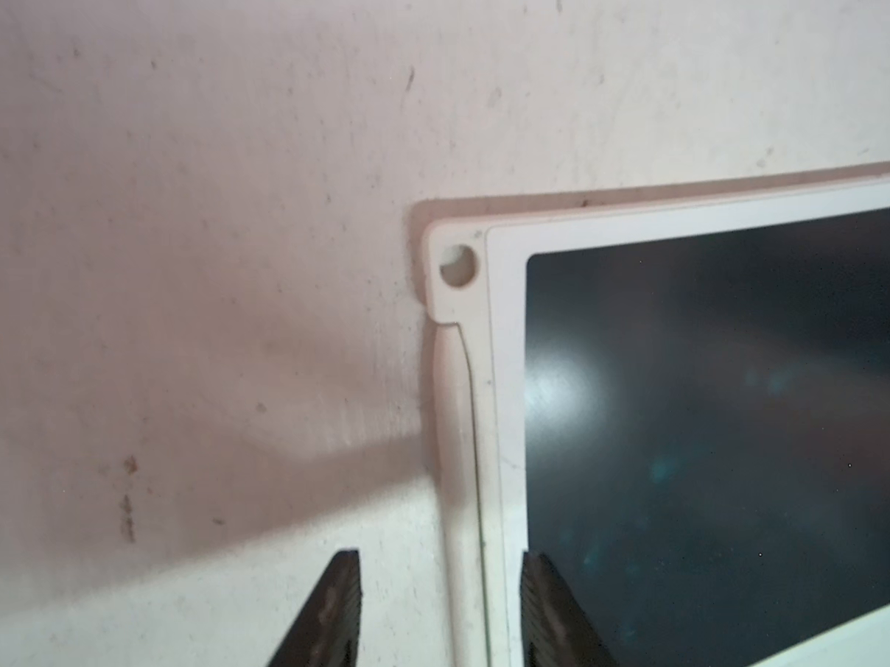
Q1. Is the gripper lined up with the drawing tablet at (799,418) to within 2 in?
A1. nope

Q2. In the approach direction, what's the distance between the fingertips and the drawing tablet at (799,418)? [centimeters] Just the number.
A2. 4.9

